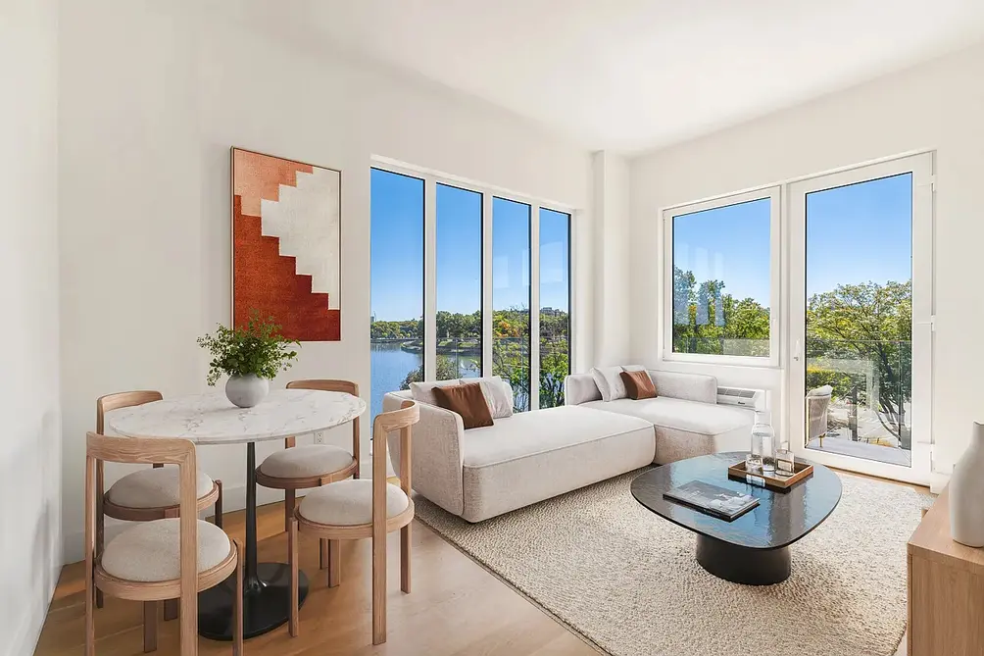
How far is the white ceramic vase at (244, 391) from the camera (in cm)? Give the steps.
Edge pixels: (225, 391), (269, 391)
Physical size ~ 17.3 cm
Size in pixels = 269 - 225 = 44 px
Focal length ~ 490 px
Distance from the camera = focal length * physical size / size in pixels = 490 * 17.3 / 44 = 192.7 cm
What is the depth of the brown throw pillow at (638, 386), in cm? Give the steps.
Edge pixels: (620, 372), (657, 396)
Physical size ~ 39.9 cm
Size in pixels = sqrt((657 - 620)**2 + (396 - 372)**2) = 44 px
Distance from the camera = focal length * physical size / size in pixels = 490 * 39.9 / 44 = 444.3 cm
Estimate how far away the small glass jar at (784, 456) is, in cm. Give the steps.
Edge pixels: (784, 441), (785, 476)
Physical size ~ 17.7 cm
Size in pixels = sqrt((785 - 784)**2 + (476 - 441)**2) = 35 px
Distance from the camera = focal length * physical size / size in pixels = 490 * 17.7 / 35 = 247.8 cm
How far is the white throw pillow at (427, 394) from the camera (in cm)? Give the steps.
Edge pixels: (408, 386), (459, 383)
Physical size ~ 33.1 cm
Size in pixels = sqrt((459 - 408)**2 + (386 - 383)**2) = 51 px
Distance from the camera = focal length * physical size / size in pixels = 490 * 33.1 / 51 = 318.0 cm
